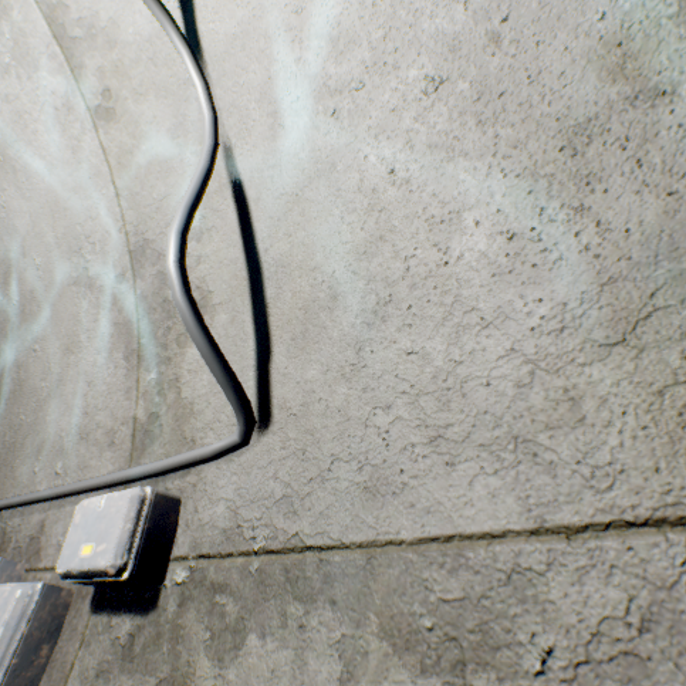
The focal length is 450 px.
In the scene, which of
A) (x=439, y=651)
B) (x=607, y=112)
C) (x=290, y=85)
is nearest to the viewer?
(x=439, y=651)

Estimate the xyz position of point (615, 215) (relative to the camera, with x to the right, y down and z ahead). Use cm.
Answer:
(45, -21, 78)

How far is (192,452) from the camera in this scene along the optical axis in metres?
1.16

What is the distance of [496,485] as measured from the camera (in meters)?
0.73

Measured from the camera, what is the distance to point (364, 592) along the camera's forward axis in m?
0.77

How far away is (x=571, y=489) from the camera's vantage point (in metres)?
0.67

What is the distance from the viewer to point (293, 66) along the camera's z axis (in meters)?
1.25

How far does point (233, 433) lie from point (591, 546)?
30.2 inches

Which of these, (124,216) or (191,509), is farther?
(124,216)

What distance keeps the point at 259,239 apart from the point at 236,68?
527 mm

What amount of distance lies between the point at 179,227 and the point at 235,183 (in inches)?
13.9

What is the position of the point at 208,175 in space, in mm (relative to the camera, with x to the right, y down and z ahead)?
(-374, -459, 1240)

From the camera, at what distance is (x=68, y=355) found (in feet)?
6.00

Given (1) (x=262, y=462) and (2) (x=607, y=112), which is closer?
(2) (x=607, y=112)

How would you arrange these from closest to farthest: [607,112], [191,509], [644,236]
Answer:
[644,236] → [607,112] → [191,509]

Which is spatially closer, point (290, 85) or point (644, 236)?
point (644, 236)

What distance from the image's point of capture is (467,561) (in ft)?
2.29

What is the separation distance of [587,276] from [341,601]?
69 cm

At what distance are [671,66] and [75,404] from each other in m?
1.97

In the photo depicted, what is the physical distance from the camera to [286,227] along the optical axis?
4.05 ft

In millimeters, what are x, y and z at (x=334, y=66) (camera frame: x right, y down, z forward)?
(-26, -710, 1184)

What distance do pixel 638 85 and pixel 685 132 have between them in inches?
4.9

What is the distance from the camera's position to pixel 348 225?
3.67 ft
